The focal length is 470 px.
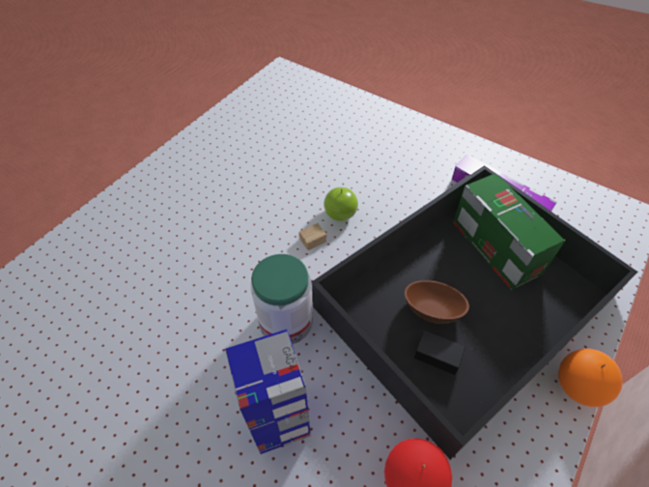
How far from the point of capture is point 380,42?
251.8 centimetres

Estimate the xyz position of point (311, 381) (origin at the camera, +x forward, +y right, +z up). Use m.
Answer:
(0.697, -0.019, -0.203)

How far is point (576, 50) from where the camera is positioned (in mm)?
2470

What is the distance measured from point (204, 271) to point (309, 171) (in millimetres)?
298

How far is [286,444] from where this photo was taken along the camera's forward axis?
63.9 centimetres

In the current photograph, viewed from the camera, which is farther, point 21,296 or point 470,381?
point 21,296

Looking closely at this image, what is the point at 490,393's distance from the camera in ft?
2.238

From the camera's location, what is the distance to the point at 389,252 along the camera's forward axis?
81.8 centimetres

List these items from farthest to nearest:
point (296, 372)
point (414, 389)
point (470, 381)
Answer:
point (470, 381) → point (414, 389) → point (296, 372)

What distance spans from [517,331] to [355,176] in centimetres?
41.8

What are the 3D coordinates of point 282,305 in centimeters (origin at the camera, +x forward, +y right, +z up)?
(63.7, -5.6, -8.4)

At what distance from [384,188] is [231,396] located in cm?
48.1

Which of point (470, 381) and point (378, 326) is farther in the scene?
point (378, 326)

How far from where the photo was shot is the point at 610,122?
2125 mm

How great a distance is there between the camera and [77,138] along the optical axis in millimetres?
2068

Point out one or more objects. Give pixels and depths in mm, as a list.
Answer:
- jar (283, 296): 628 mm
- block (312, 236): 831 mm
- box (506, 231): 739 mm

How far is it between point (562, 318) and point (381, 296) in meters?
0.288

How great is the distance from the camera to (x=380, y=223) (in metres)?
0.876
